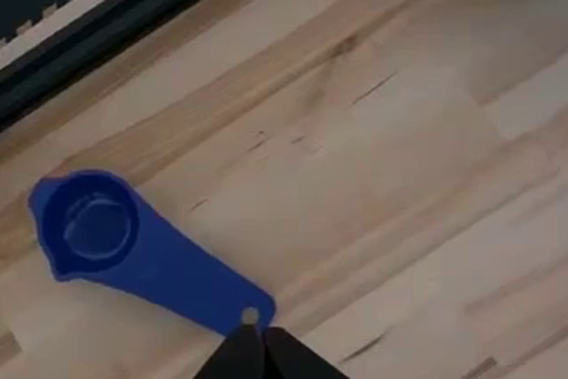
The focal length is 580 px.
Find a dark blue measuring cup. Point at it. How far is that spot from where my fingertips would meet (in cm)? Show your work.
Where the fingertips would meet: pixel (270, 360), depth ≈ 11.0 cm
Dark blue measuring cup: pixel (114, 245), depth ≈ 30.3 cm
Ahead = object depth - fingertip depth = 30.3 - 11.0 = 19.3 cm
Right of the fingertips ≈ -6.3 cm
Down from the fingertips ≈ -2.6 cm
Straight-line distance = sqrt(ahead^2 + right^2 + down^2) = sqrt(19.3^2 + (-6.3)^2 + (-2.6)^2) = 20.5 cm
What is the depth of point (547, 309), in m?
0.289
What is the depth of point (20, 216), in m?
0.316
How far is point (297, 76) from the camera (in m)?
0.309
